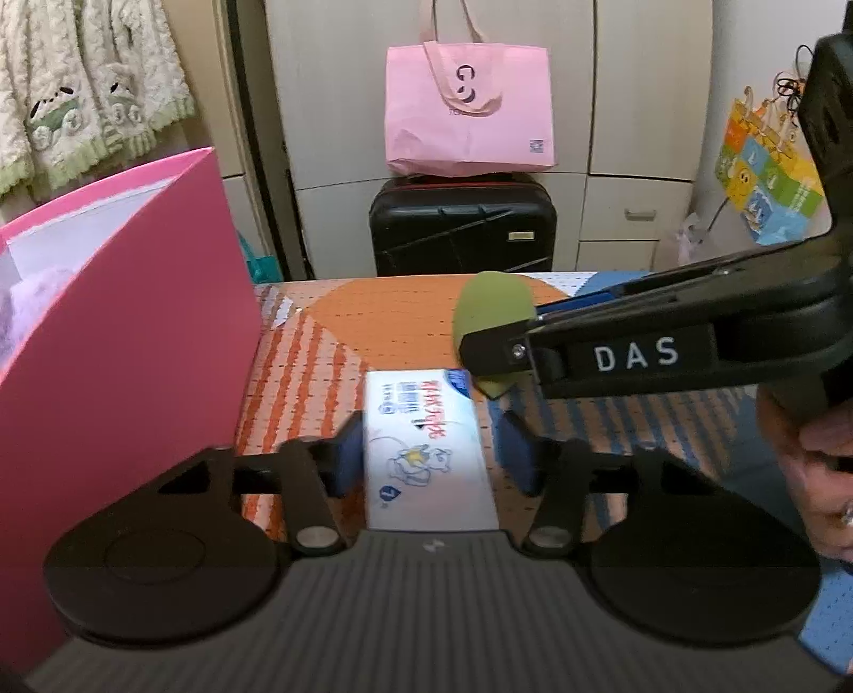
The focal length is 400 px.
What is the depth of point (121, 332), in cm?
8.9
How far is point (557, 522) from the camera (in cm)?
6.3
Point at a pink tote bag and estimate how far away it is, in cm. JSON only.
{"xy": [466, 109], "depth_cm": 65.3}
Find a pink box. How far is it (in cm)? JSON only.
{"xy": [131, 373], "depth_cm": 9.2}
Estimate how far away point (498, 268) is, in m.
0.742
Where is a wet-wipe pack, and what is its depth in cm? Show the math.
Pixel: (425, 467)
Edge pixels: (365, 452), (481, 449)
Size in the image = sqrt((481 - 365)^2 + (452 - 449)^2) = 116 px
Physical size: about 4.1 cm
Depth = focal length * physical size / size in the image = 400 * 4.1 / 116 = 14.1 cm
